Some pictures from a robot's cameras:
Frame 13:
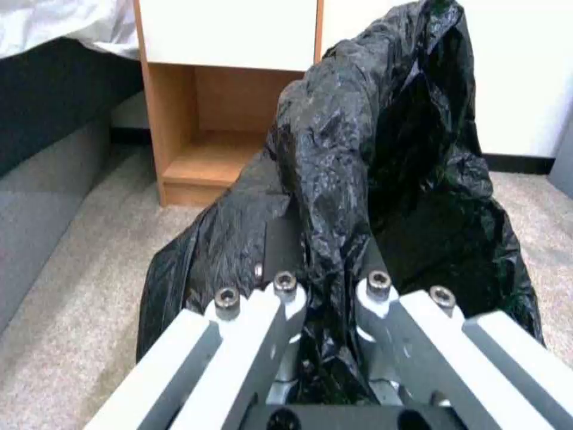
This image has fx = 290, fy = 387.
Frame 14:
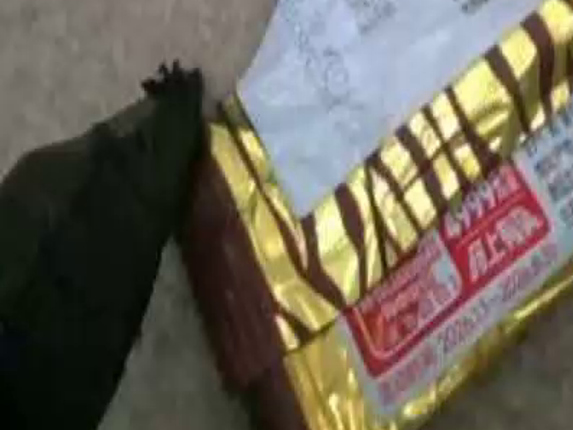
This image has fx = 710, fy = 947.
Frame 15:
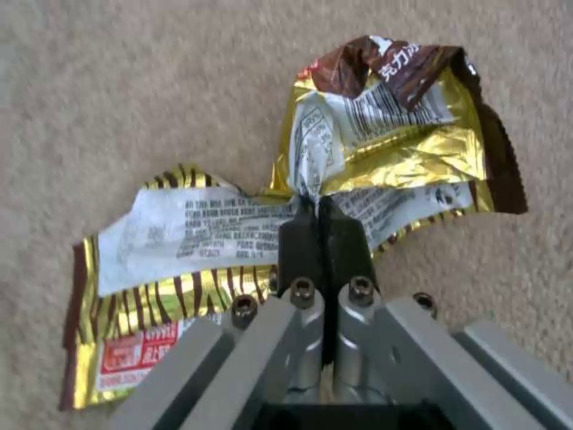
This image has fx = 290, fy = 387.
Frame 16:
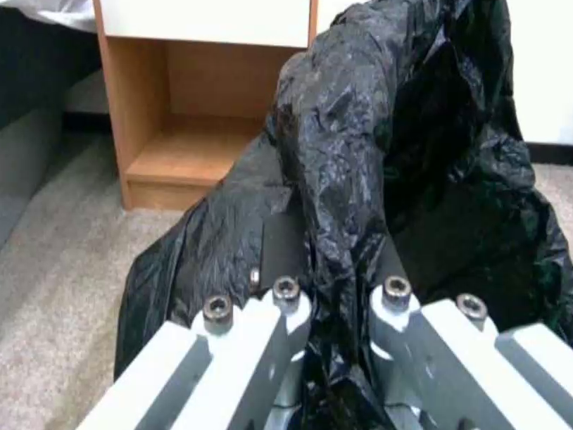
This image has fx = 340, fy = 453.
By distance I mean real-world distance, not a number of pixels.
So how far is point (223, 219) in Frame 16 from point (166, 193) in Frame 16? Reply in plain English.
A string stretched from point (223, 219) in Frame 16 to point (166, 193) in Frame 16 would measure 63.1 centimeters.

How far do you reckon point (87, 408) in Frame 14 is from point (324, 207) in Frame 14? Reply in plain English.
From point (87, 408) in Frame 14 to point (324, 207) in Frame 14 it is 4.0 centimeters.

